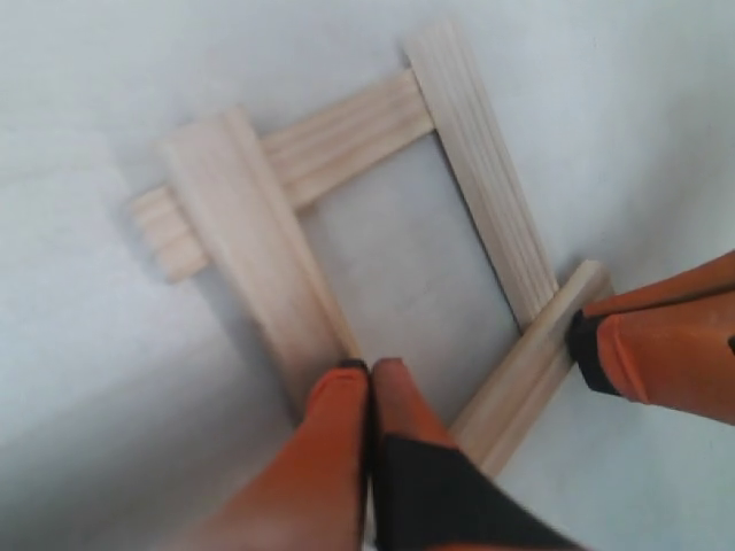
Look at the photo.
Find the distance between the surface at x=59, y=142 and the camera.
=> ~104 millimetres
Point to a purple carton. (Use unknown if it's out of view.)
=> unknown
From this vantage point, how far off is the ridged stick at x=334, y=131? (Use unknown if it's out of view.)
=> ~130 millimetres
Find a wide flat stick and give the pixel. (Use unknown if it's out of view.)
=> x=247, y=230
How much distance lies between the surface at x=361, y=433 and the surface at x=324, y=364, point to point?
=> ~33 millimetres
